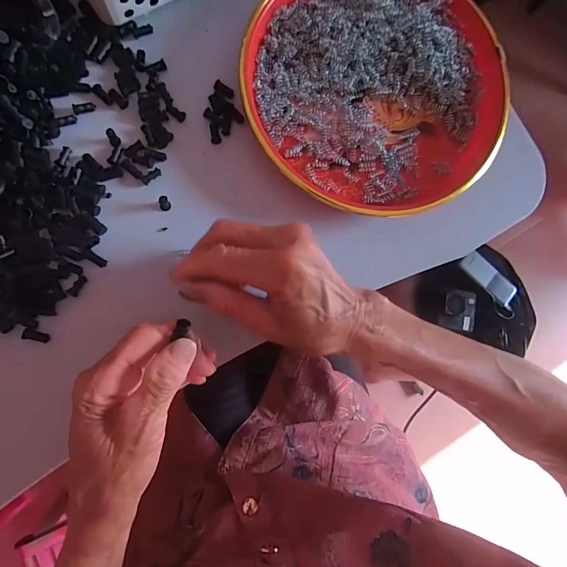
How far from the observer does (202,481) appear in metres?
0.37

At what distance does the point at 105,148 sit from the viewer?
28.0 centimetres

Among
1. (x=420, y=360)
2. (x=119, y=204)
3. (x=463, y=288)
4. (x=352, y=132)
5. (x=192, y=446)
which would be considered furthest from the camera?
(x=463, y=288)

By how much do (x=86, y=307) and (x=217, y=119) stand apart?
0.602ft

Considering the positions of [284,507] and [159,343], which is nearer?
[159,343]

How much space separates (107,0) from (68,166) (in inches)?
4.89

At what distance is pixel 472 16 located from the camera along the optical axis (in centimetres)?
31.3

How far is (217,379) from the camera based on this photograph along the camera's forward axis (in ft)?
1.47

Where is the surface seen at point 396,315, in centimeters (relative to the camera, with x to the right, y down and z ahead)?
(7.9, 2.2, 25.5)

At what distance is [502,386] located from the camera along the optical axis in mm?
256

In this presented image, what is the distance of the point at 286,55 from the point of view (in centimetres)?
30.0

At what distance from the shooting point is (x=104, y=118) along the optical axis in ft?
0.93

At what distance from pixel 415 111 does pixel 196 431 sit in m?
0.40

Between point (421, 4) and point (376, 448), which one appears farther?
point (376, 448)

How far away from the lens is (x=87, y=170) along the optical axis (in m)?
0.28

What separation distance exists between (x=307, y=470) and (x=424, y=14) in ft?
1.45

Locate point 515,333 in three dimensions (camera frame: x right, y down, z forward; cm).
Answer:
(44.1, 9.5, 70.3)

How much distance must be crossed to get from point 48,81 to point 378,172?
0.27m

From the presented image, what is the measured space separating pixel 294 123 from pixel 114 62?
0.503ft

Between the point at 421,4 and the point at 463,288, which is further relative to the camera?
the point at 463,288

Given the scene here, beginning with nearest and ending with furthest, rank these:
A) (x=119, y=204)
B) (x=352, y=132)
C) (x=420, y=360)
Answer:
(x=420, y=360), (x=119, y=204), (x=352, y=132)

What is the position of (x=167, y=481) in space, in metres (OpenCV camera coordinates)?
(-0.124, 0.212, 0.381)

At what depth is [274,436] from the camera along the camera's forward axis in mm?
398
